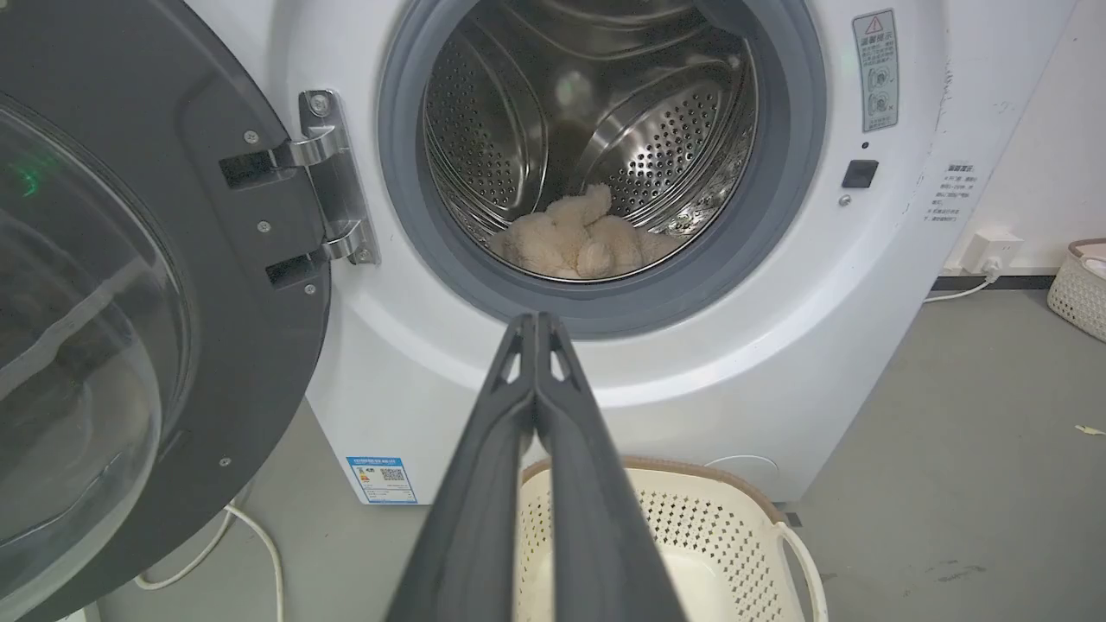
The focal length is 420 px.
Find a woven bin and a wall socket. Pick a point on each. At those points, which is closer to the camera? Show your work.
Woven bin: at (720, 529), depth ≈ 49.7 cm
Wall socket: at (992, 243), depth ≈ 90.1 cm
Depths: 49.7 < 90.1
Closer to the camera: woven bin
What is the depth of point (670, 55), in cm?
60.8
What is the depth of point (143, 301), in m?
0.23
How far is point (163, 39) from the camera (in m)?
0.21
